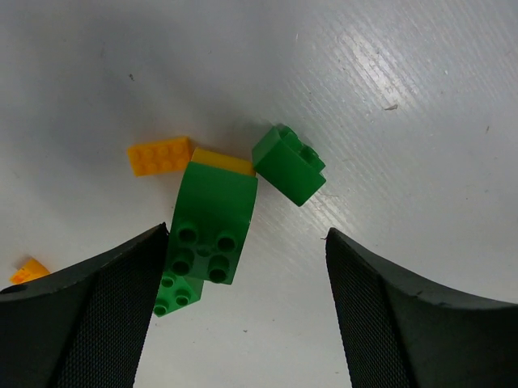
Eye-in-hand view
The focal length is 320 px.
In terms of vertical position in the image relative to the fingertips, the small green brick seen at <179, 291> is further down.
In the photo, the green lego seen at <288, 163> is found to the right of the gripper.
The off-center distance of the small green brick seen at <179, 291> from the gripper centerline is 4.2 cm left.
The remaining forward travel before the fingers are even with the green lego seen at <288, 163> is 2.5 cm.
